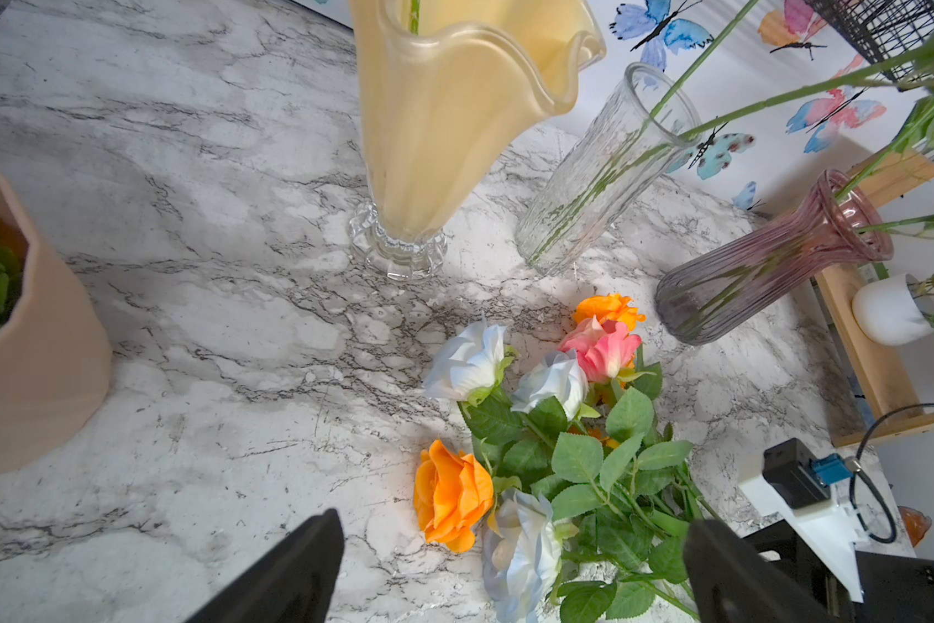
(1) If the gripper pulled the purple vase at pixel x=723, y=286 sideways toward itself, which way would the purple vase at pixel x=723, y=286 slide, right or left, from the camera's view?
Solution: Left
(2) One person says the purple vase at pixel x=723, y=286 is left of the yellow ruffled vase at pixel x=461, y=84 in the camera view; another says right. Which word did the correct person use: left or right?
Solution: Right
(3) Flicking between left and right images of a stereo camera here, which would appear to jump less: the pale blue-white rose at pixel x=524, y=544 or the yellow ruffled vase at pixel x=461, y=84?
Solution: The pale blue-white rose
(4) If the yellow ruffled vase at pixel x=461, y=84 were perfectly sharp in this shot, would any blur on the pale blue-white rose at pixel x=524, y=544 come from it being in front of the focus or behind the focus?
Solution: Behind the focus
